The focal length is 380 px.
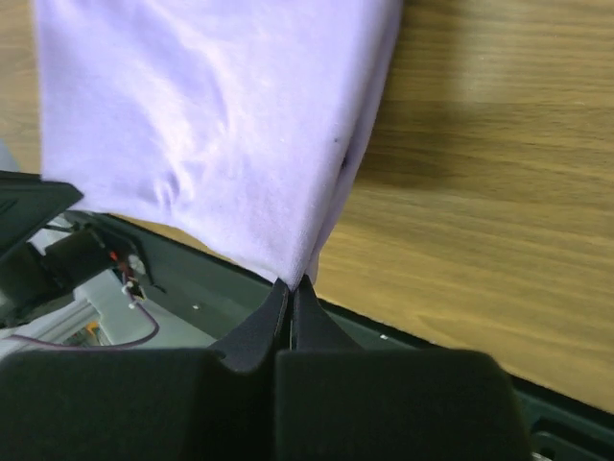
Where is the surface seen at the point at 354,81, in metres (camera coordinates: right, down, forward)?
(0.018, -0.061, 0.152)

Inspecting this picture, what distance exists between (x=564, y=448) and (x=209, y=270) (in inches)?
11.70

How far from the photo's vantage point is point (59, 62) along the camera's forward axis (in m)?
0.238

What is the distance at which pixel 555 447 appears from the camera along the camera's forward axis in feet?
0.670

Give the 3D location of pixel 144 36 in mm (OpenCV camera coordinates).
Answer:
(-96, -114, 216)

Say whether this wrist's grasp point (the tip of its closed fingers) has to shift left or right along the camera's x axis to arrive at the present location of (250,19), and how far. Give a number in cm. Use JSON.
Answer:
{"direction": "left", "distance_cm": 2.1}

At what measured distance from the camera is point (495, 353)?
0.676 ft

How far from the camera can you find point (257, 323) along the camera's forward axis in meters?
0.096

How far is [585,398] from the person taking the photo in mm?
186

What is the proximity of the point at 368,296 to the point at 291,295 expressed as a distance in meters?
0.133

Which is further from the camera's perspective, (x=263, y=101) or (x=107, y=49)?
(x=107, y=49)

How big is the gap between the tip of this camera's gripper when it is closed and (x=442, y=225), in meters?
0.083

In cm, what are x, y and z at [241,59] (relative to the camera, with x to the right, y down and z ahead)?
(-3.4, -8.6, 18.6)

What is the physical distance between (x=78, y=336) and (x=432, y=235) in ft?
2.534

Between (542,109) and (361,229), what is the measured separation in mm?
109

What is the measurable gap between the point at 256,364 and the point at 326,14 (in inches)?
5.67

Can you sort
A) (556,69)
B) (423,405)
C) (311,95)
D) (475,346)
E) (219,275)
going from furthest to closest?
(219,275) → (475,346) → (311,95) → (556,69) → (423,405)

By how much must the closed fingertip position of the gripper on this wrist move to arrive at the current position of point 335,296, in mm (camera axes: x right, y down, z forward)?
(24, 25, 118)

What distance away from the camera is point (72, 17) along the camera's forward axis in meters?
0.230

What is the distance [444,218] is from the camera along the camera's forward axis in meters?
0.183

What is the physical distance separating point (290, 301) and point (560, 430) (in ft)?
0.617

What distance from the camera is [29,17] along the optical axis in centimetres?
32.6

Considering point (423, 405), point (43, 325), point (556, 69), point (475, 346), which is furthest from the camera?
point (43, 325)

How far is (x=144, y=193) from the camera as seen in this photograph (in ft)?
0.827

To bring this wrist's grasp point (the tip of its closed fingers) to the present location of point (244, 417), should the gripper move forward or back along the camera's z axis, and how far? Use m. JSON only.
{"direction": "back", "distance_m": 0.095}

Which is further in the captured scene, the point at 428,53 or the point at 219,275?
the point at 219,275

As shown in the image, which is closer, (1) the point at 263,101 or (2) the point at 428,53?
(2) the point at 428,53
